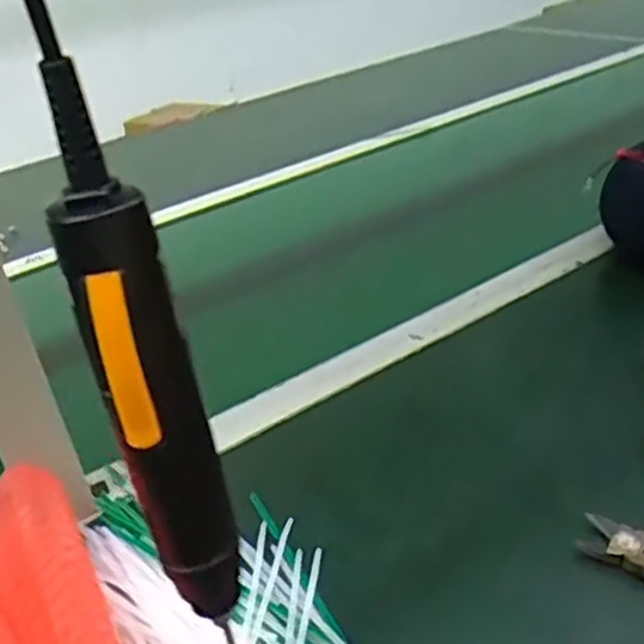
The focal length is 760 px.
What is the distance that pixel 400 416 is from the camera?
0.562 meters

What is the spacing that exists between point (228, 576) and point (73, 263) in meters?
0.153

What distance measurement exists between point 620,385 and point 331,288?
74.0cm

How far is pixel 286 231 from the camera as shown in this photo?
121.3cm

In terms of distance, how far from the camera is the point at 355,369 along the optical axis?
63.4cm

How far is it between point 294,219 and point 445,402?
67.5cm

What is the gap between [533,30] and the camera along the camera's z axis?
1856mm

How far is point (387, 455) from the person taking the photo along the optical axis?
52.9 cm

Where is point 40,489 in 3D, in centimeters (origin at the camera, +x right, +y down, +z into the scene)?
(-16.4, 9.7, 45.3)

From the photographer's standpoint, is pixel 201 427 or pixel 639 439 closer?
pixel 201 427

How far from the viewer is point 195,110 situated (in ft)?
8.125

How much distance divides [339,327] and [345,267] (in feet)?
0.382

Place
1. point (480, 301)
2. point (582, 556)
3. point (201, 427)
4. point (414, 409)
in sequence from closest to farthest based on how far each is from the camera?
point (201, 427) < point (582, 556) < point (414, 409) < point (480, 301)

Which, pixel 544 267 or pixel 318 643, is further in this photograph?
pixel 544 267

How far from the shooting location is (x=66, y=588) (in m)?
0.396

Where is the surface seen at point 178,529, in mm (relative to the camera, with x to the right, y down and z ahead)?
(-56, 81, 301)

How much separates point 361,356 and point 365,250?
23.22 inches

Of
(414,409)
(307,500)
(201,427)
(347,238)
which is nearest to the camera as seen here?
(201,427)

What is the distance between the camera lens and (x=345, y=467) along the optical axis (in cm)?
51.9

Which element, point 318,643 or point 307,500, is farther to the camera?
point 307,500

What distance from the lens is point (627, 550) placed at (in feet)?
1.373

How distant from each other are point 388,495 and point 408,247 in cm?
71.4

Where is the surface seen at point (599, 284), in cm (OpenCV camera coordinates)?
(24.3, -3.2, 65.8)
